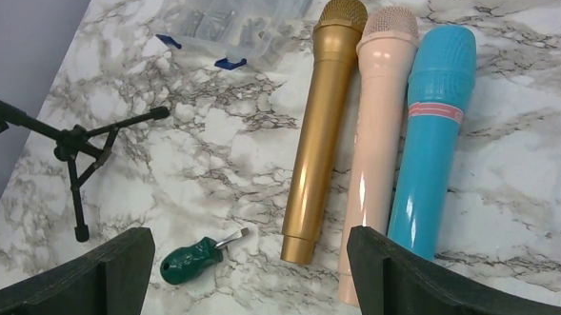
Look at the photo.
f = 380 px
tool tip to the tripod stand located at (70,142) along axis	10 in.
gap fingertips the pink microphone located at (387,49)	8 in.
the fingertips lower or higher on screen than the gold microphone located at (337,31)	Lower.
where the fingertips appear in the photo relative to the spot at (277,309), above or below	Above.
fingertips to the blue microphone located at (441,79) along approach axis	5 in.
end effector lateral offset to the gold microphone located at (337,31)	3 in right.
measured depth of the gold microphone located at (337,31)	12 in.
